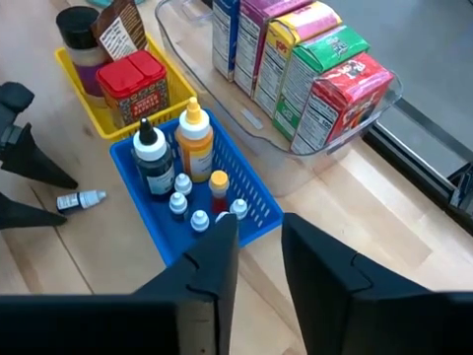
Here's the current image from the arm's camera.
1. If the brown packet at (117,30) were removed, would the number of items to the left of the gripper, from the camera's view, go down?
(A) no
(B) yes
B
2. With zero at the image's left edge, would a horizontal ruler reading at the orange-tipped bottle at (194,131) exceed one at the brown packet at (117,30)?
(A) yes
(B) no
A
